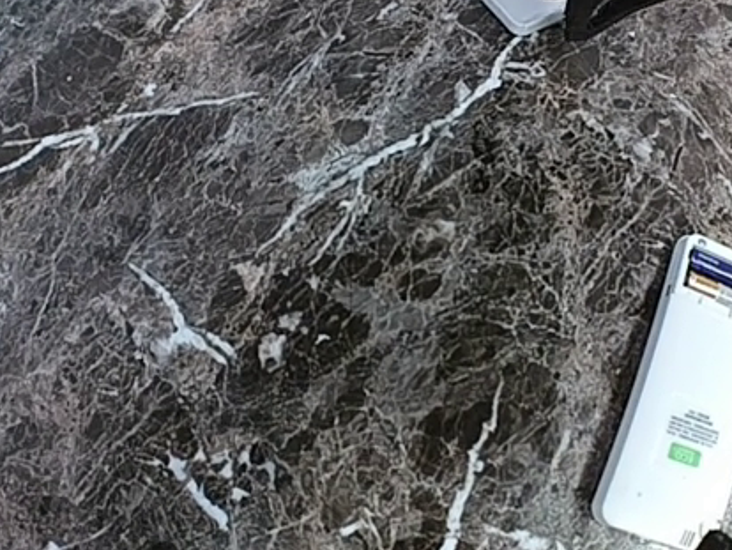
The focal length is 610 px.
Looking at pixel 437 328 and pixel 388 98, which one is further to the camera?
pixel 388 98

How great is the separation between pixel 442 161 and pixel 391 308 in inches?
2.95

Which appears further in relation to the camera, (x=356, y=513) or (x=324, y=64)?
(x=324, y=64)

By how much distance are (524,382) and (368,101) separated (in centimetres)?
15.5

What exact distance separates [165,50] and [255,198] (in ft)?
0.377

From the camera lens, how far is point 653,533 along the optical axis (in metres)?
0.206

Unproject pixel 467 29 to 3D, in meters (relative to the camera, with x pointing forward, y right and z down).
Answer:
(0.305, 0.053, -0.133)

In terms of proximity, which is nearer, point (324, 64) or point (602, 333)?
point (602, 333)

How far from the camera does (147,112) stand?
0.995 ft

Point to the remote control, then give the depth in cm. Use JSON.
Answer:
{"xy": [692, 393], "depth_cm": 22.2}

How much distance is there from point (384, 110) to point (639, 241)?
0.138 meters

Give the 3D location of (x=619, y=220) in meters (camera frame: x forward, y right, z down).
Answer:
(0.266, 0.118, -0.025)

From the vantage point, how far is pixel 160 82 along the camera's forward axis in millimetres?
309

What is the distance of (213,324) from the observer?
265 millimetres

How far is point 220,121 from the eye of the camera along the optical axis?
29.7 centimetres

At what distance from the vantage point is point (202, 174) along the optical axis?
288mm

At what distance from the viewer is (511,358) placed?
251mm

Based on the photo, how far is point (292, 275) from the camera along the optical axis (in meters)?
0.269
